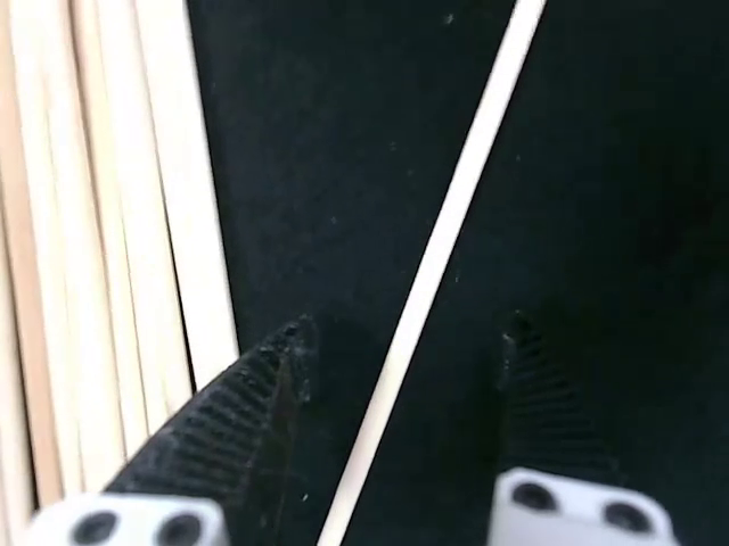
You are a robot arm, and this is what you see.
The spot at pixel (333, 61) sits 12 cm from the camera.
The spot at pixel (130, 481) sits 8 cm from the camera.
The spot at pixel (523, 29) sits 12 cm from the camera.
The spot at pixel (263, 360) sits 11 cm from the camera.
The spot at pixel (324, 372) sits 13 cm from the camera.
